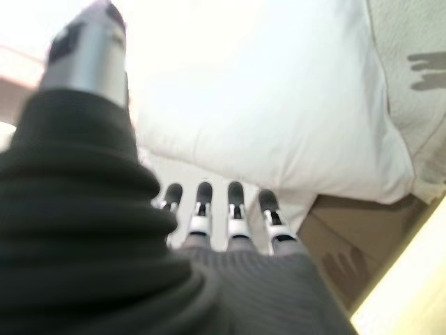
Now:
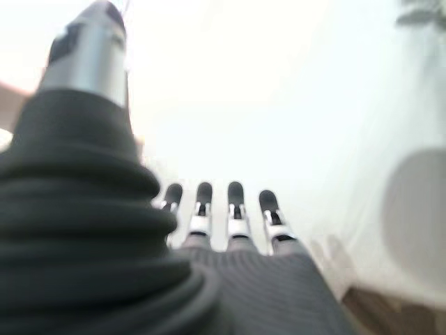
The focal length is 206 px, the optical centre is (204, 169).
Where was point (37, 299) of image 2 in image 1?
on the gripper
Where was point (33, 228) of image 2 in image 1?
on the gripper
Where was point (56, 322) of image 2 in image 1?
on the gripper
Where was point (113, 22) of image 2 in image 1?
on the gripper
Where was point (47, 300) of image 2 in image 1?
on the gripper
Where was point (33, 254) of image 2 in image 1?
on the gripper
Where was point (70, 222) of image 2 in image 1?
on the gripper
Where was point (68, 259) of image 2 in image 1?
on the gripper
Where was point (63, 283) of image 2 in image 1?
on the gripper
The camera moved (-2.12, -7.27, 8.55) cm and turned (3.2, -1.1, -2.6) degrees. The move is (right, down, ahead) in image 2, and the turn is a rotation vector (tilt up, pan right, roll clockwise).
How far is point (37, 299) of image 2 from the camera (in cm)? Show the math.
Match in image 1: it moves with the camera, so can't triangulate
Depth ≈ 4.2 cm
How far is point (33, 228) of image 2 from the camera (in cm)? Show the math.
Match in image 1: it moves with the camera, so can't triangulate
Depth ≈ 4.5 cm
